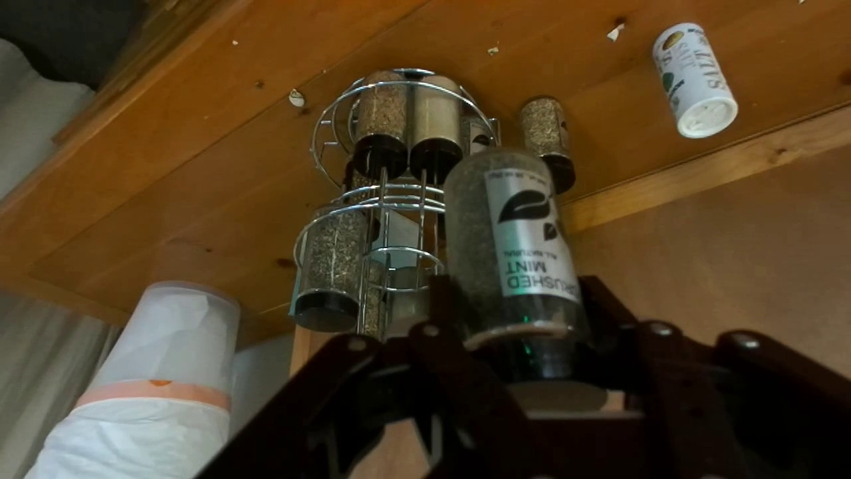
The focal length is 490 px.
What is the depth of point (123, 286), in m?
0.814
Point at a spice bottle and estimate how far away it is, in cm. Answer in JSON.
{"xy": [379, 154], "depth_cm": 37.5}
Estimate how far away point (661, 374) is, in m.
0.099
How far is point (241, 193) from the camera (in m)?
0.605
